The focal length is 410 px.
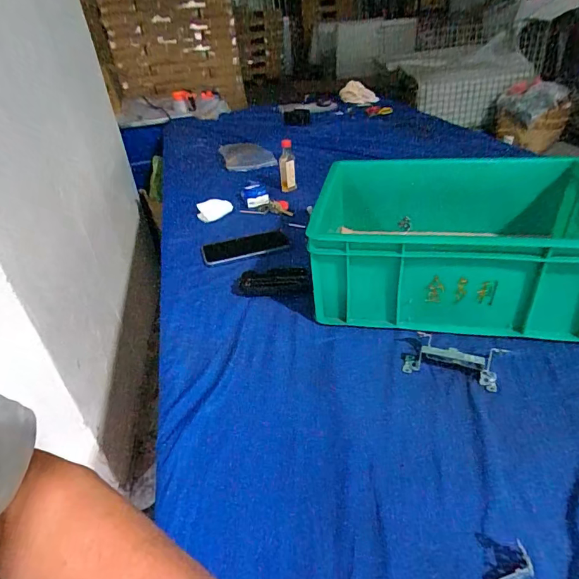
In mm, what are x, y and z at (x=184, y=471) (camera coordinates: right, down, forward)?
(-106, 184, 418)

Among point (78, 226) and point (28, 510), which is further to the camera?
point (78, 226)

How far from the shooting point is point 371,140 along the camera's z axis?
5.373 feet

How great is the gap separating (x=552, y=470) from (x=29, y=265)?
939mm

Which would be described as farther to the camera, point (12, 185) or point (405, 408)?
point (12, 185)

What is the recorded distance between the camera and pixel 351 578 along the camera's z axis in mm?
333

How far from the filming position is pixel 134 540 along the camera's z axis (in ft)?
0.981

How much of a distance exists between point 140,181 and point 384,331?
1.388 m

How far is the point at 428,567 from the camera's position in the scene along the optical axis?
33.7 cm

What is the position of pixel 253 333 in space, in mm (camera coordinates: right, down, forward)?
(-51, 62, 586)

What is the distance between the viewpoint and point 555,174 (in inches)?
27.13

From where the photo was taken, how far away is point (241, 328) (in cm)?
60.0

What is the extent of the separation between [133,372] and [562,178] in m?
1.309

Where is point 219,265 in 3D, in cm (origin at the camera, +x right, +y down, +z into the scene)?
(-12.6, -4.4, 74.3)

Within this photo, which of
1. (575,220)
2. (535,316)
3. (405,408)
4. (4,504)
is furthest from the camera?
(575,220)

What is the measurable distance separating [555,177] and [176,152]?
108.8 cm

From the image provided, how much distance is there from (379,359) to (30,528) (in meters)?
0.386

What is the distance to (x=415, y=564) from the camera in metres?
0.340

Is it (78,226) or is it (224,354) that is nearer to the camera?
(224,354)

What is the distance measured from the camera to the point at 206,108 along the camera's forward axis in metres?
1.655

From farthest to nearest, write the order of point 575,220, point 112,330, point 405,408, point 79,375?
point 112,330, point 79,375, point 575,220, point 405,408

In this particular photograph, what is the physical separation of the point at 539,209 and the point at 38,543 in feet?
2.727

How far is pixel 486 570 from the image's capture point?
1.077ft
